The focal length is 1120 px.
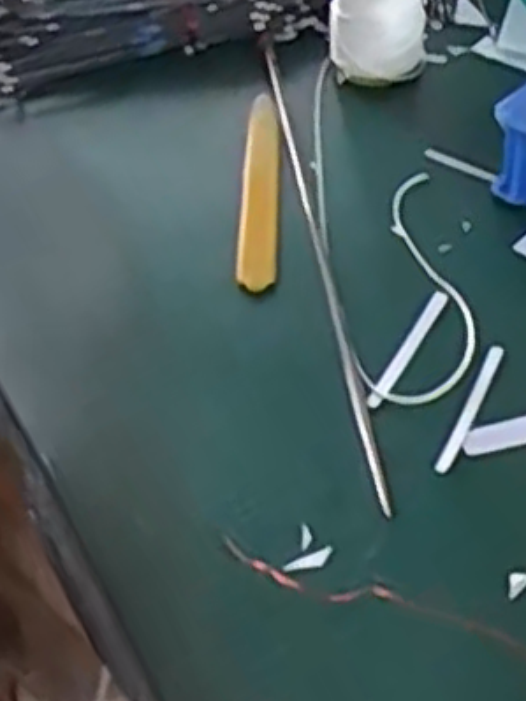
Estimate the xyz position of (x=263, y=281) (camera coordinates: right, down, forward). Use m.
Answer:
(0.000, -0.035, 0.563)

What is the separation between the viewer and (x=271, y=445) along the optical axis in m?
0.50

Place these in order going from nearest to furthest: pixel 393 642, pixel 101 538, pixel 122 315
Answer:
pixel 393 642
pixel 101 538
pixel 122 315

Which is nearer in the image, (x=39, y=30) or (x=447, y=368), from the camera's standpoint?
(x=447, y=368)

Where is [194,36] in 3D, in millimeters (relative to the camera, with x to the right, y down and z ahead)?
(-43, -199, 700)

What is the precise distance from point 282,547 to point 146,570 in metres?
0.06

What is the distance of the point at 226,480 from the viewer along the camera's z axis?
0.49 meters

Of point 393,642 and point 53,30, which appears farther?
point 53,30

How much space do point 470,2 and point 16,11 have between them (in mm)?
301

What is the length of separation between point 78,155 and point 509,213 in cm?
25.8

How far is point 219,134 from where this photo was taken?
64.8cm

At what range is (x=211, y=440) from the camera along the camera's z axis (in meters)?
0.51

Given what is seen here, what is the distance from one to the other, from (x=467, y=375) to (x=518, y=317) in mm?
53

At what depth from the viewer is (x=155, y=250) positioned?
1.974 feet

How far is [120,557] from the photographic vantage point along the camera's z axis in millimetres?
473

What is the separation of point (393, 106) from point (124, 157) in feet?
0.56

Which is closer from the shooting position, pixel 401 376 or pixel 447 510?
pixel 447 510

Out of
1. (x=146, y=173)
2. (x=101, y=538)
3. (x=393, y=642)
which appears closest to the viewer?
(x=393, y=642)

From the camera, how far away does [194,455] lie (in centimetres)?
50.9

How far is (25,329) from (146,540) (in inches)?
7.17

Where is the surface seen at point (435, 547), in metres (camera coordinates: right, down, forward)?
(0.070, 0.080, 0.456)

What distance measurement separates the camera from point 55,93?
684 mm

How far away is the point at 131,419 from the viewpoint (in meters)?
0.54
